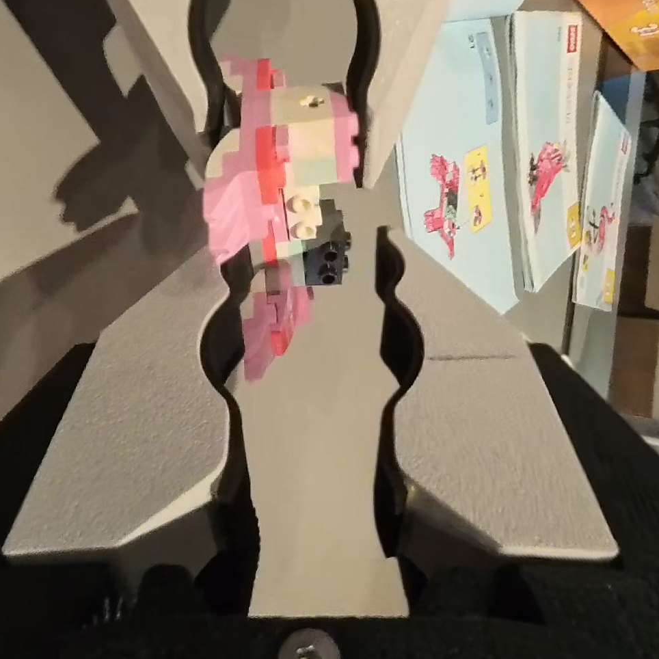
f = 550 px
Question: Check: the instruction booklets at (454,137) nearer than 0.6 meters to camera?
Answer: yes

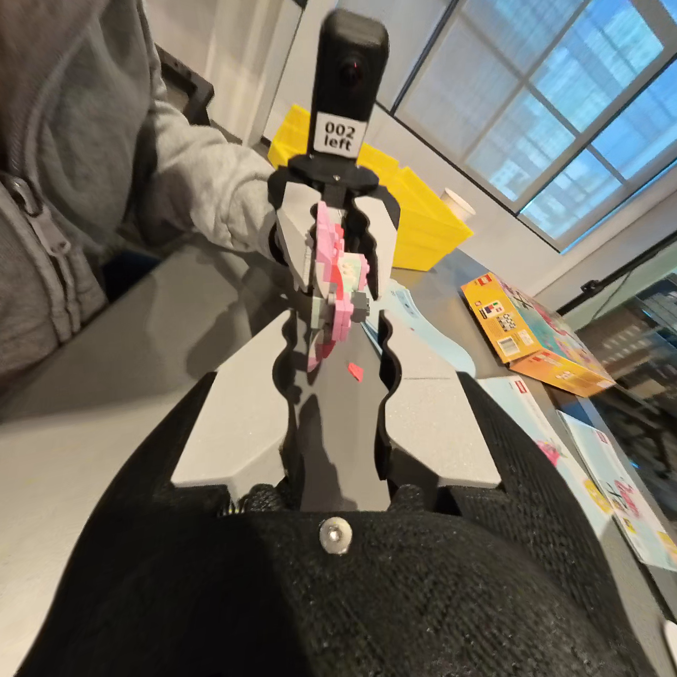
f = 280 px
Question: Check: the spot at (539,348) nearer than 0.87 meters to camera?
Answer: yes

